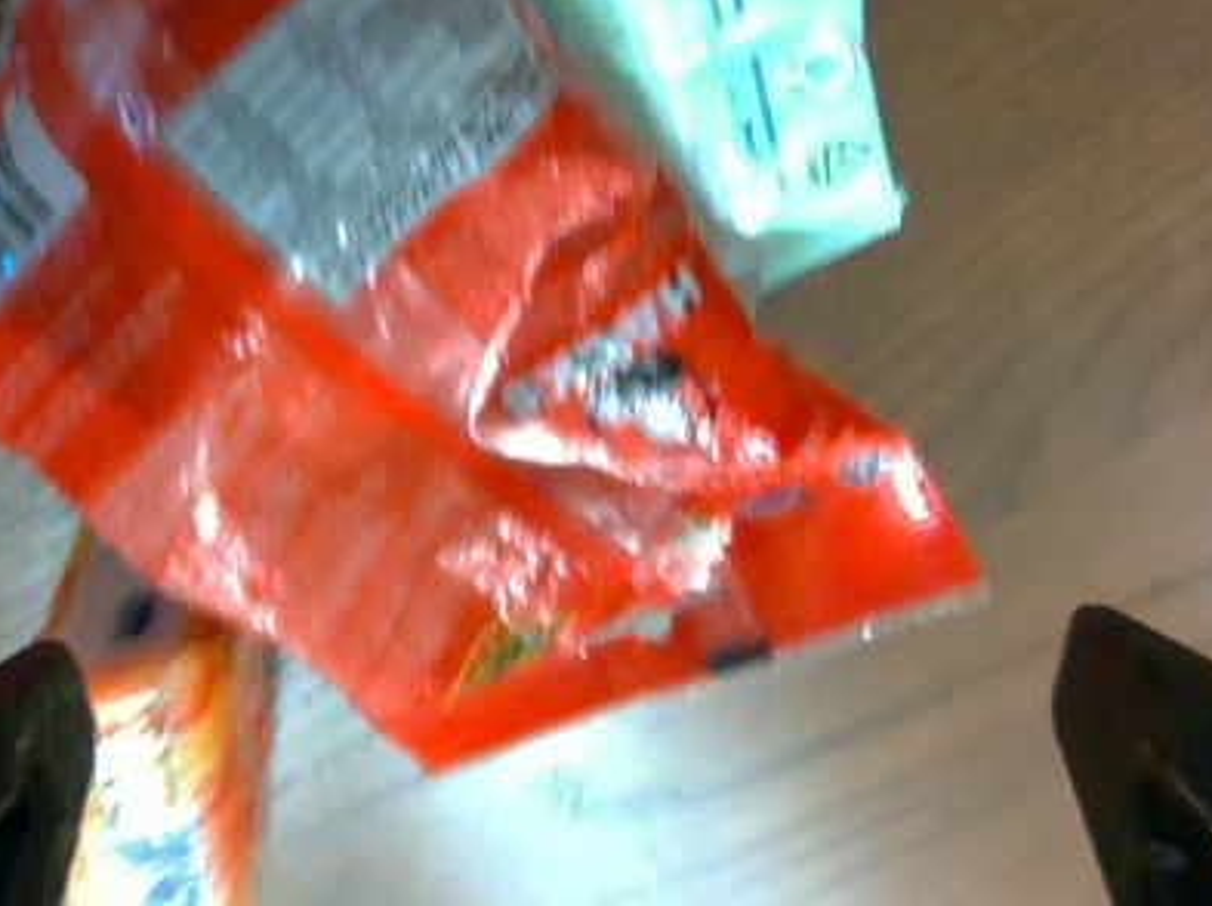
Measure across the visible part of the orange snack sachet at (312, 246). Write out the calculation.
True size ≈ 15.1 cm
Opposite edges: (22, 3), (788, 645)
Size in the image = √((788 − 22)² + (645 − 3)²) = 999 px
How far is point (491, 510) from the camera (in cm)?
15.2
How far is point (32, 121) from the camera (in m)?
0.12
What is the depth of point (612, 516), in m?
0.16
